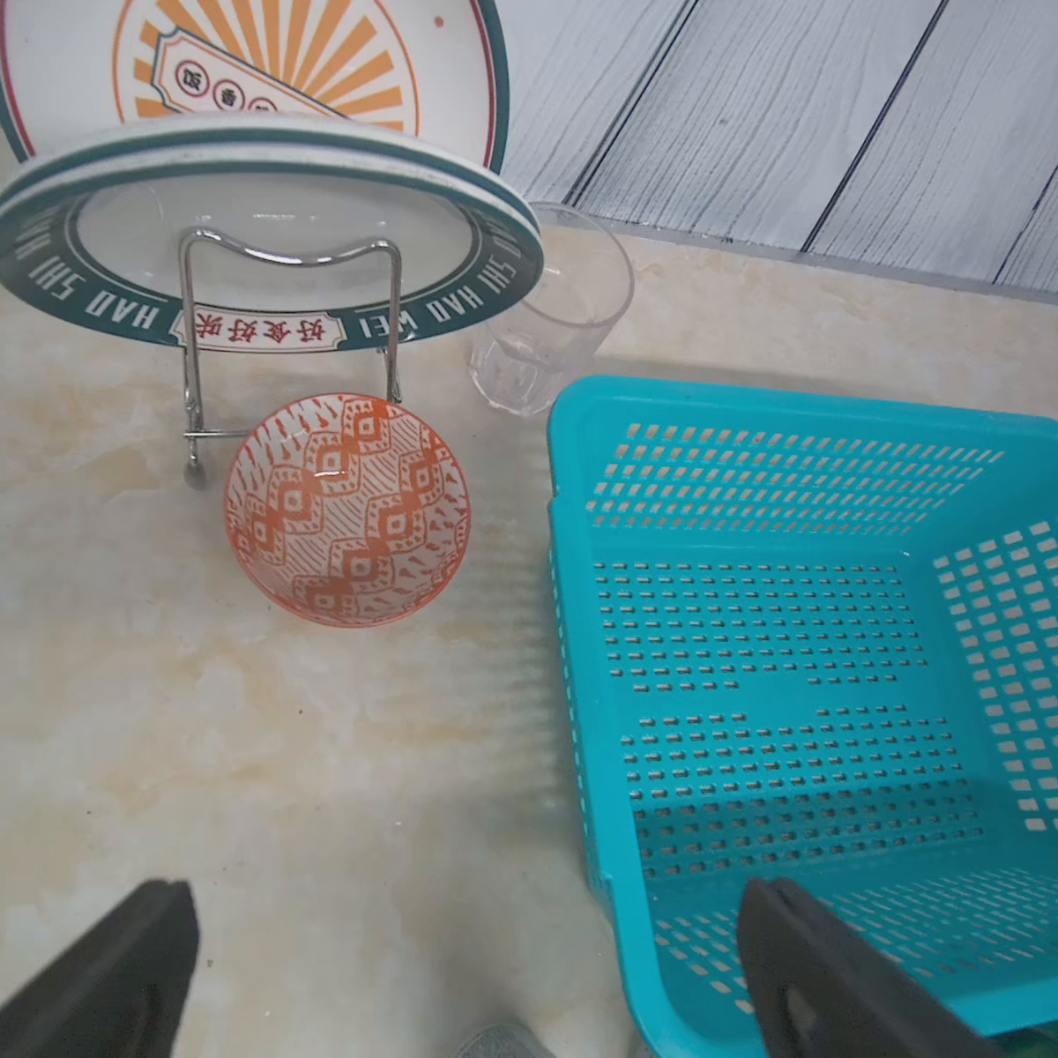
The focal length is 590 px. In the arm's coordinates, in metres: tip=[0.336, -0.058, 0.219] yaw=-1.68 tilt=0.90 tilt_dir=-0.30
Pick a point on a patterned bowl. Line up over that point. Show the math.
Patterned bowl: pixel (344, 494)
Spot straight below the gripper: (347, 856)
Error right in the image ≈ -0.014 m
Error up in the image ≈ 0.171 m
Image right, in the arm's axes = (cos(yaw), sin(yaw)) = (cos(-1.68), sin(-1.68)) = (-0.109, -0.994)
Image up, in the arm's axes = (-sin(yaw), cos(yaw)) = (0.994, -0.109)
Move = error right · image right + error up · image up = -0.014 · (-0.109, -0.994) + 0.171 · (0.994, -0.109) = (0.172, -0.005) m
Target = tip + move = (0.336, -0.058) + (0.172, -0.005) = (0.508, -0.063) m
Length of the move = √(0.172² + (-0.005)²) = 0.172 m
Lined up before the move (within 0.02 m)? 0.172 ≥ 0.02, so no
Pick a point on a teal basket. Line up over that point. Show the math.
Teal basket: pixel (890, 689)
Spot straight below the gripper: (347, 856)
Error right in the image ≈ 0.337 m
Error up in the image ≈ 0.087 m
Image right, in the arm's axes = (cos(yaw), sin(yaw)) = (cos(-1.68), sin(-1.68)) = (-0.109, -0.994)
Image up, in the arm's axes = (-sin(yaw), cos(yaw)) = (0.994, -0.109)
Move = error right · image right + error up · image up = 0.337 · (-0.109, -0.994) + 0.087 · (0.994, -0.109) = (0.050, -0.344) m
Target = tip + move = (0.336, -0.058) + (0.050, -0.344) = (0.386, -0.402) m
Length of the move = √(0.050² + (-0.344)²) = 0.348 m
Lined up before the move (within 0.02 m)? 0.348 ≥ 0.02, so no
